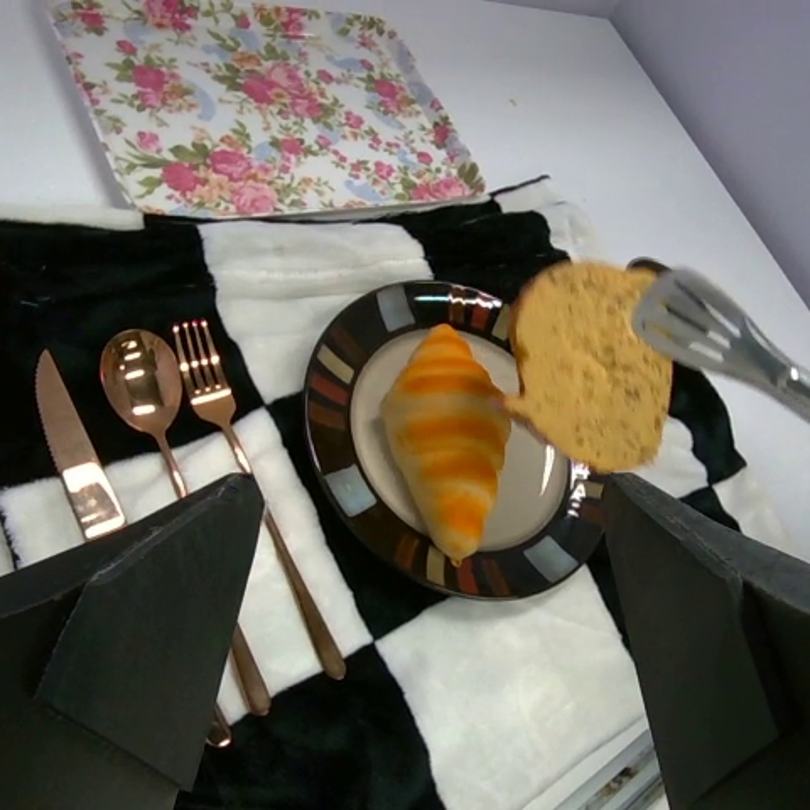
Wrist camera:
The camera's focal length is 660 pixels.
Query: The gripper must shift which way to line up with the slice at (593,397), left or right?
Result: right
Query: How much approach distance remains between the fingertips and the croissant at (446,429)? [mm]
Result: 151 mm
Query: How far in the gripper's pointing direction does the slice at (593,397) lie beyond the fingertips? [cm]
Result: 14 cm
